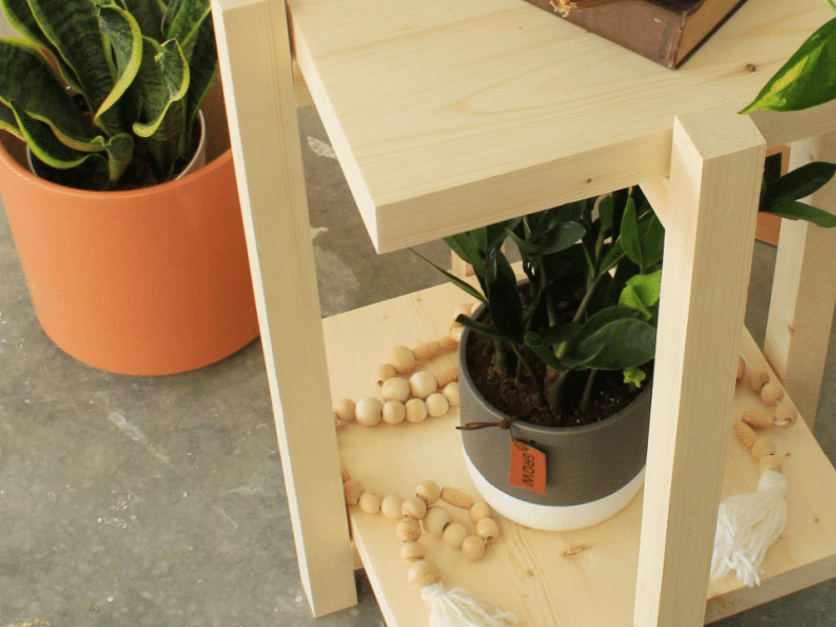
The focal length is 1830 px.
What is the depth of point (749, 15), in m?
1.09
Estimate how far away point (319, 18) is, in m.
1.08
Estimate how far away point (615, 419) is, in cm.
129.2
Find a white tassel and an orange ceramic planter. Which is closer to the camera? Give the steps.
White tassel: at (749, 528), depth ≈ 135.4 cm
Orange ceramic planter: at (132, 266), depth ≈ 149.2 cm
Compare the depths: 135.4 < 149.2
Closer to the camera: white tassel
